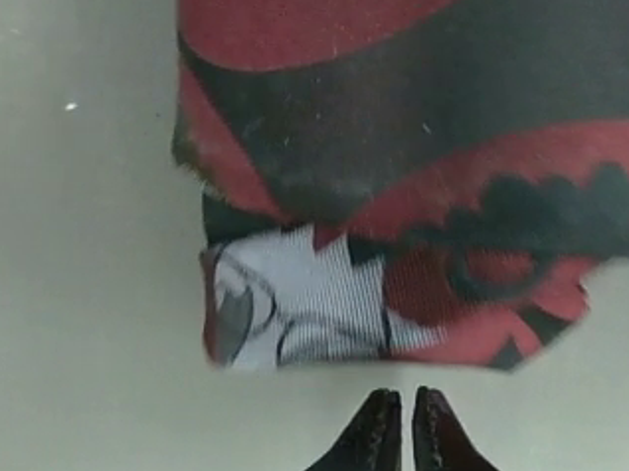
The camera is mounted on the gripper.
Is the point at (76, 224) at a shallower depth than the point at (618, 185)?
no
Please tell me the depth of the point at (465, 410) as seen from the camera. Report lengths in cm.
16.2
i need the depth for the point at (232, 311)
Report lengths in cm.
10.7
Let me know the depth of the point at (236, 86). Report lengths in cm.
9.1
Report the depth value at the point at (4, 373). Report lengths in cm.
14.1
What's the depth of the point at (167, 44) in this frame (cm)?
12.9
